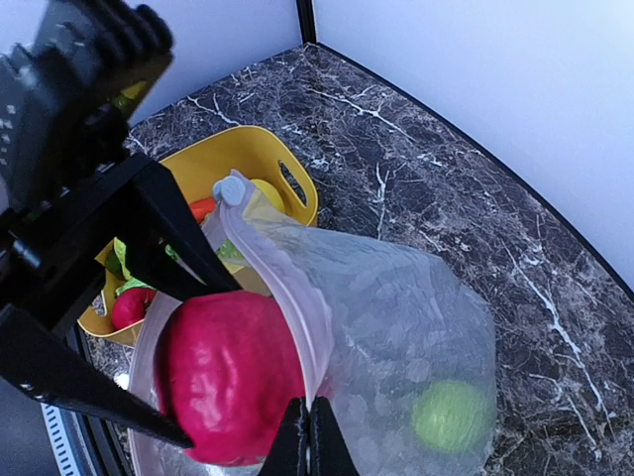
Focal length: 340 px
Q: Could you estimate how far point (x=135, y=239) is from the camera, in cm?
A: around 14.2 cm
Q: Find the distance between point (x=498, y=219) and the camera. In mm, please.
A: around 449 mm
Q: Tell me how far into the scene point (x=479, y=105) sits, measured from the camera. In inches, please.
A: around 19.9 in
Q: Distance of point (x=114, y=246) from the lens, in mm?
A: around 416 mm
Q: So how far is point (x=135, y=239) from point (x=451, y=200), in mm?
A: around 449 mm
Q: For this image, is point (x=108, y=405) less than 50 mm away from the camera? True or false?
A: false
